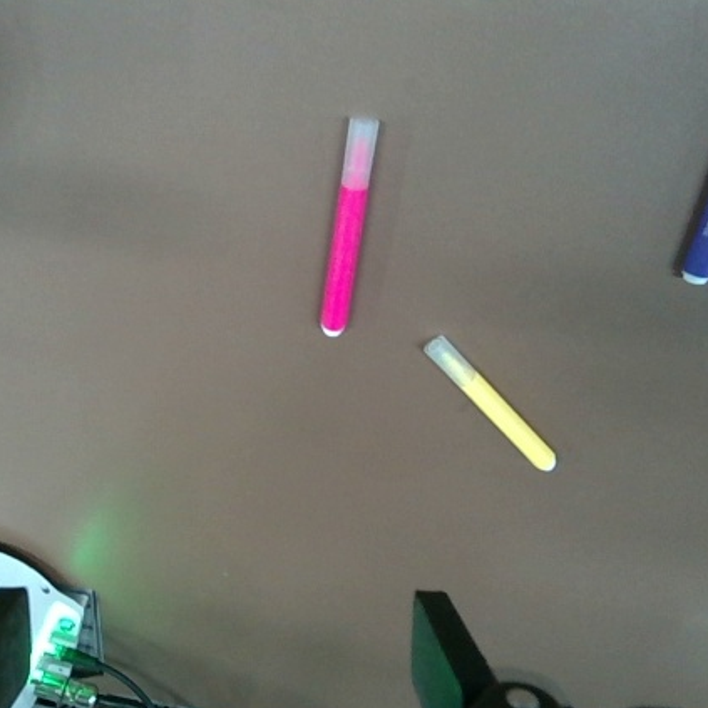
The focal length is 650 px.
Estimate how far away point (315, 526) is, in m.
0.538
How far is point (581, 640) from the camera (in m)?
0.567
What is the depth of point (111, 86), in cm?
35.6
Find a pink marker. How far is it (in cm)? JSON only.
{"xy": [360, 151], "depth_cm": 34.9}
